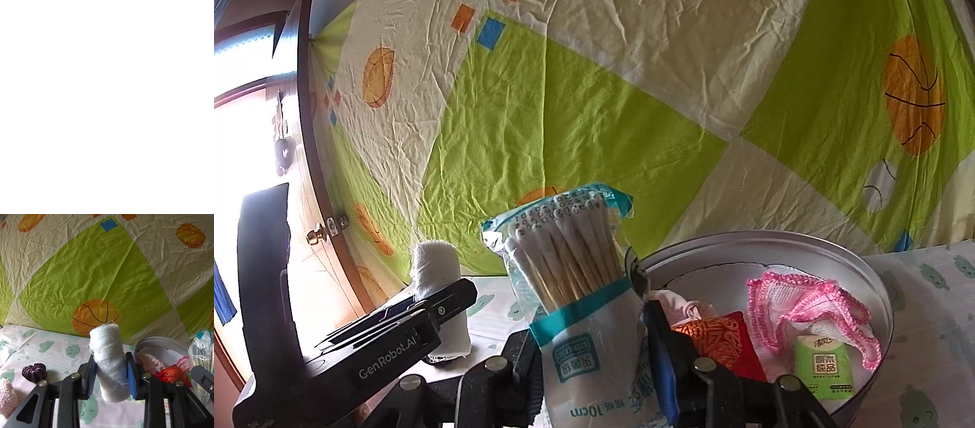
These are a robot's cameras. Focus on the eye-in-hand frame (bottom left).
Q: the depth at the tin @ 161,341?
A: 0.370 m or so.
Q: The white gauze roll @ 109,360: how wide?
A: 0.028 m
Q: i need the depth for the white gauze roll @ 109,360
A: Looks like 0.097 m.
